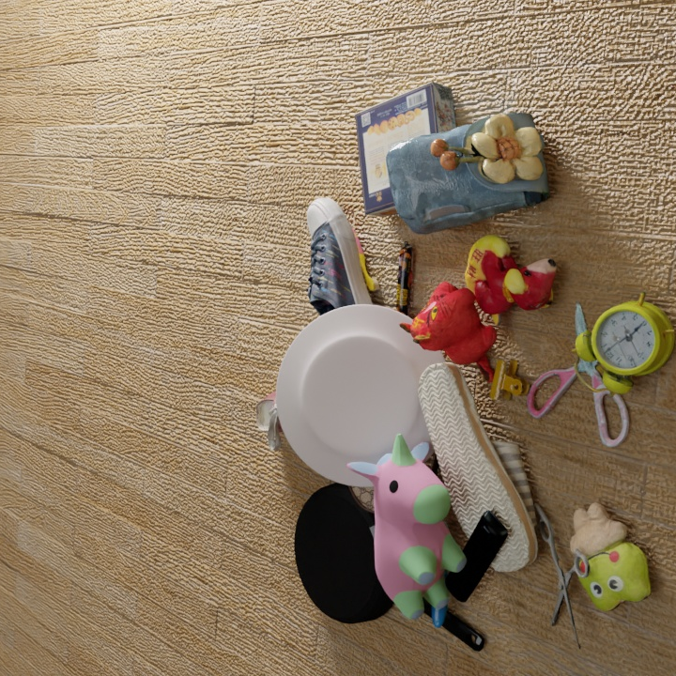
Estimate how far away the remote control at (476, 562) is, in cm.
105.9
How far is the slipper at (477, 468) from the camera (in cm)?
107.2
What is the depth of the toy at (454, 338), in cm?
106.5
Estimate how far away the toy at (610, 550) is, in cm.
96.8
